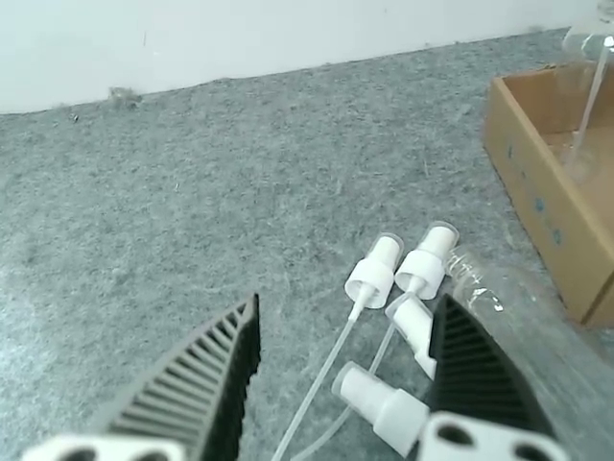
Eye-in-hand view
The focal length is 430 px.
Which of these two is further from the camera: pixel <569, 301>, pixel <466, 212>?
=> pixel <466, 212>
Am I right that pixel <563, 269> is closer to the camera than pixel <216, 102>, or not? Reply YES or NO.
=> YES
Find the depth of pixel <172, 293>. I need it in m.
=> 0.268
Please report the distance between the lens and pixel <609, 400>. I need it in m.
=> 0.192
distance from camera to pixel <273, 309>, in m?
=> 0.249
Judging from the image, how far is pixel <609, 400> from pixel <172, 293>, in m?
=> 0.234
